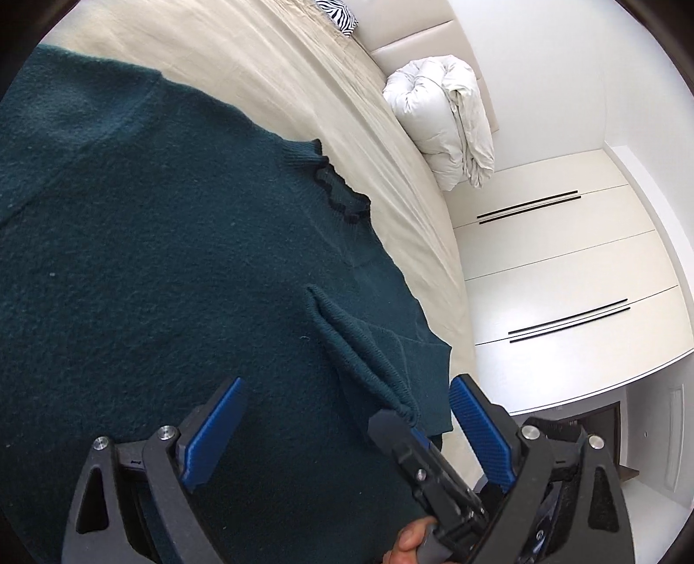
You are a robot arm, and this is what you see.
What distance separates the dark teal sweater at x=151, y=282 from the camera?
Around 3.5 inches
Along the viewing direction, how far away is point x=470, y=276?
Around 68.9 inches
Please tell me the depth of the rolled white duvet at x=443, y=124 as seen from the camera.
Around 36.6 inches
Of point x=344, y=346 and point x=480, y=304, which one is farther from the camera?
Point x=480, y=304
30 inches: is point x=494, y=206 farther than that from the camera? True or false?
True
Do you think point x=349, y=356 or point x=364, y=150 is closer to the camera?
Point x=349, y=356
